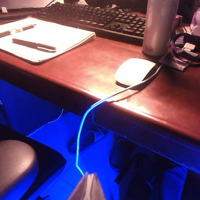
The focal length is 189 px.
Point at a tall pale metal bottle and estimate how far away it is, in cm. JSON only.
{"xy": [159, 27], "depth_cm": 42.7}
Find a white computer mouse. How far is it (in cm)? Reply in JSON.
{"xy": [134, 72], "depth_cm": 37.8}
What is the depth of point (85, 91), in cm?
34.5
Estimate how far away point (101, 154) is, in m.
1.176
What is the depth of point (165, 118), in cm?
29.1
